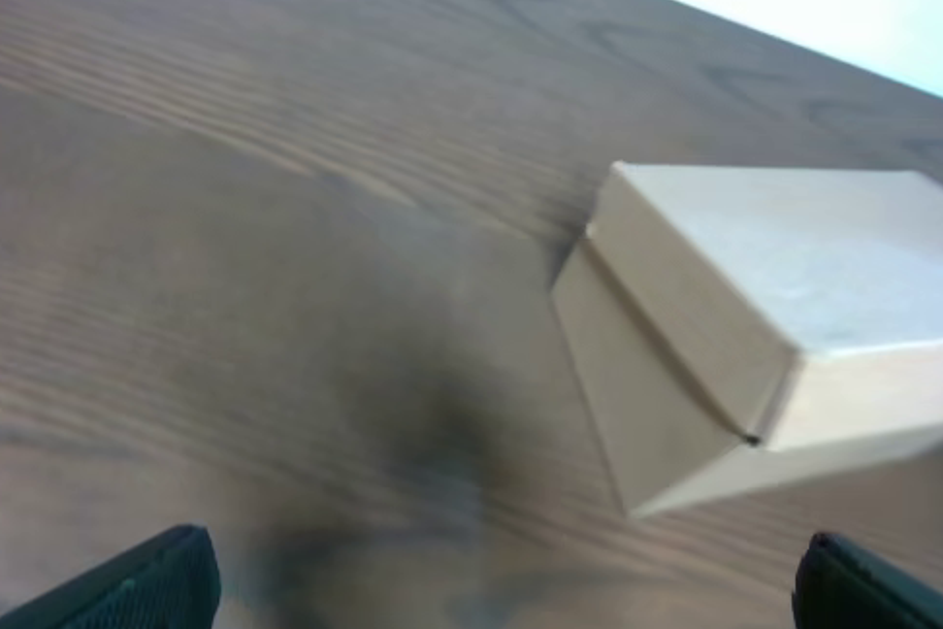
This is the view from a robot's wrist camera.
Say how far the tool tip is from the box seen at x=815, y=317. 0.157 m.
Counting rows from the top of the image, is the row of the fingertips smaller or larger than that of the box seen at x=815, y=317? Larger.
